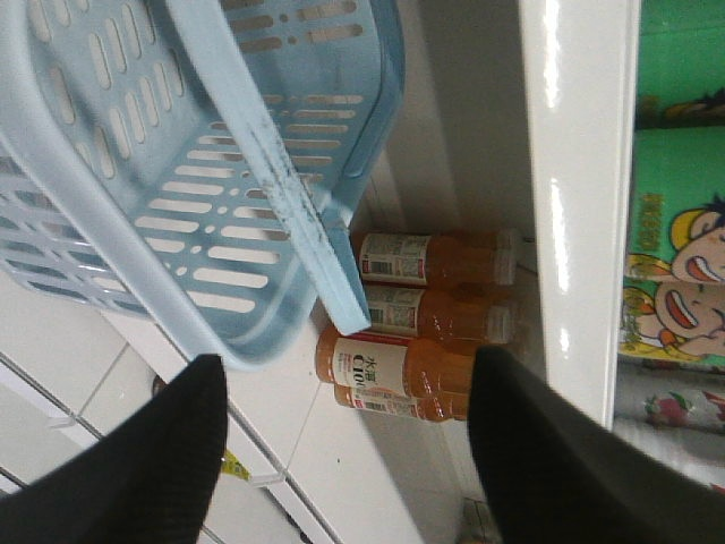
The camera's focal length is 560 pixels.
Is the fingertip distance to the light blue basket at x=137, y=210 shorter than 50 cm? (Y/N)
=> Y
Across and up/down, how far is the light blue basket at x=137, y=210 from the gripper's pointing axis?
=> 13.7 cm to the left; 4.2 cm down
